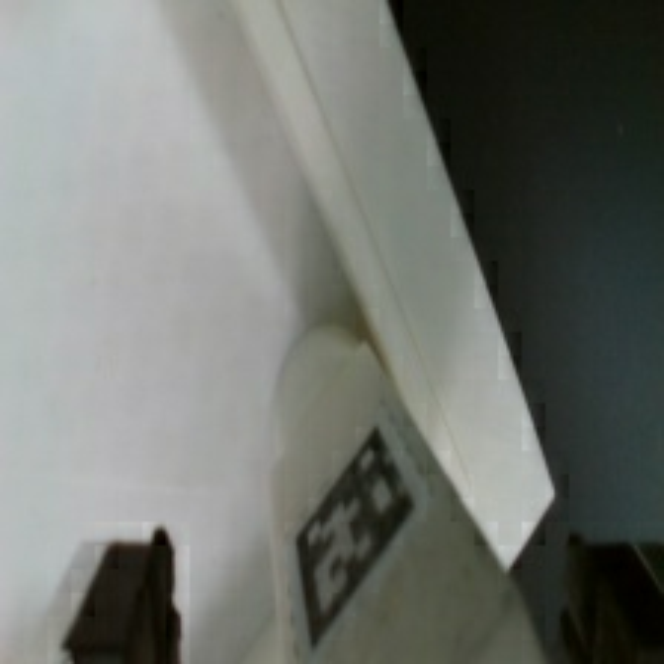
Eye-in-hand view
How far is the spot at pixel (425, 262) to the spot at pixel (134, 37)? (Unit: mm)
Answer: They're about 82 millimetres apart.
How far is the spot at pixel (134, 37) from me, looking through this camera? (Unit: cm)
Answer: The camera is 12.2 centimetres from the spot at pixel (134, 37).
